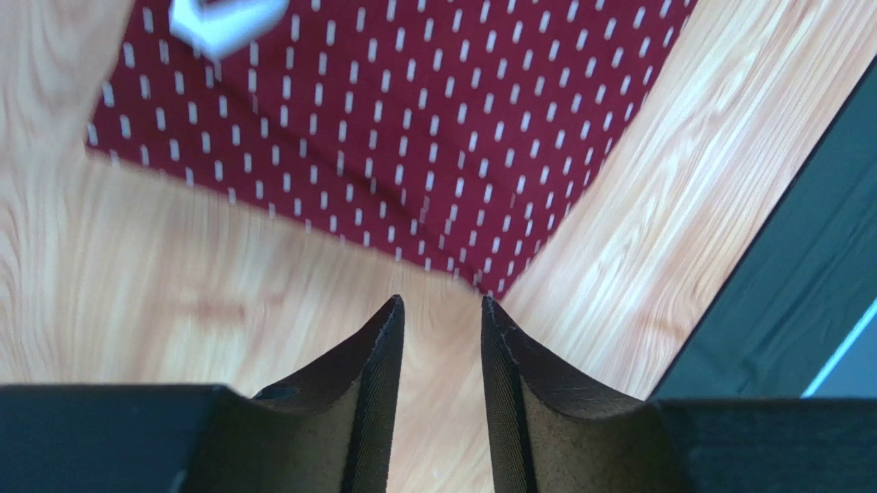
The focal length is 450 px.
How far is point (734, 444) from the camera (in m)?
0.032
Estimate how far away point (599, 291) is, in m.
0.275
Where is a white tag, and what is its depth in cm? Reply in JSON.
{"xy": [217, 26], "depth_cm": 17.8}
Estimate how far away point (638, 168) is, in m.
0.251
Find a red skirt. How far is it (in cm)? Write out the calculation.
Pixel: (412, 122)
Opposite edges: (96, 148), (610, 148)
Apparent size = 610 - 96 = 514 px
True size ~ 25.1 cm
Depth = focal length * true size / apparent size = 450 * 25.1 / 514 = 22.0 cm
